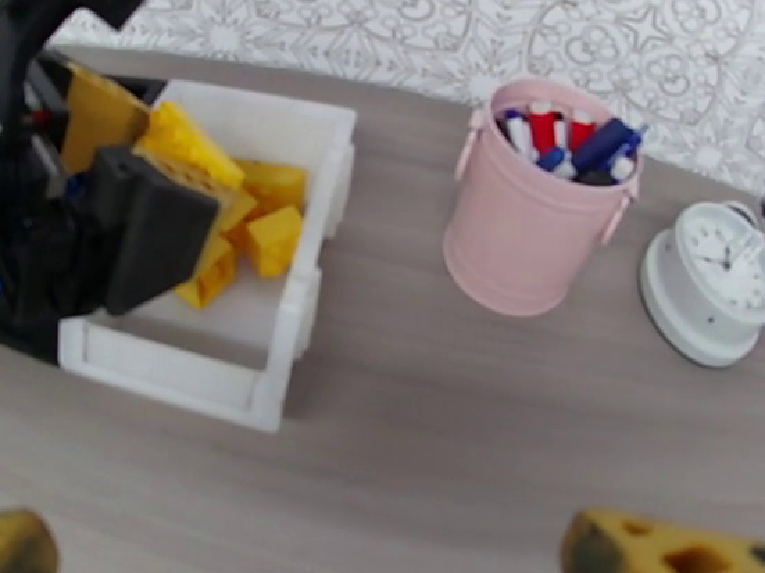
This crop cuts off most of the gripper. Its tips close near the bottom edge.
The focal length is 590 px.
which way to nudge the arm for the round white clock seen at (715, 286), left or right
Right, I think.
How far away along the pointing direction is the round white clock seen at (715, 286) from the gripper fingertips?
Still 21cm.
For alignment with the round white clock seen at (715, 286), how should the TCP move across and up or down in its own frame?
Move the gripper 26cm right and 7cm down.
